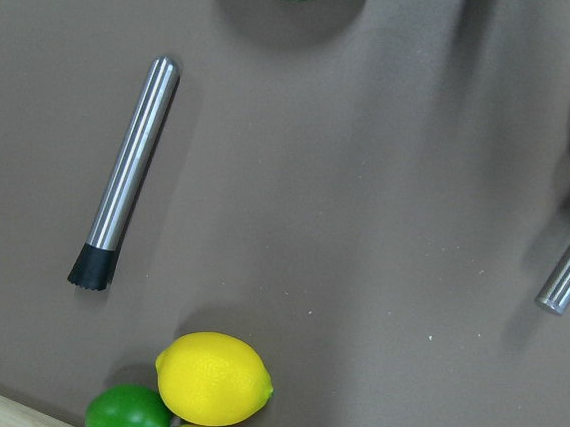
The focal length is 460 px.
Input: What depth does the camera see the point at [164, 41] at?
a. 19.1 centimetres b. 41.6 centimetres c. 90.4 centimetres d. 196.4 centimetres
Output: b
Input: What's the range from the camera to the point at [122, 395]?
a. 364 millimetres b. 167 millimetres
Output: a
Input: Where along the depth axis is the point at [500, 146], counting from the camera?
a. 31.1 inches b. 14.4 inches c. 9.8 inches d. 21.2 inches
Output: b
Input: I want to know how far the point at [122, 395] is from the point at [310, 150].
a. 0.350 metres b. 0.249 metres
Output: b
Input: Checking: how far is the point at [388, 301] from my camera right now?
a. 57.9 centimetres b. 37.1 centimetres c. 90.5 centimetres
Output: b
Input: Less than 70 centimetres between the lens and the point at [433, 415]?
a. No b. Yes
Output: b
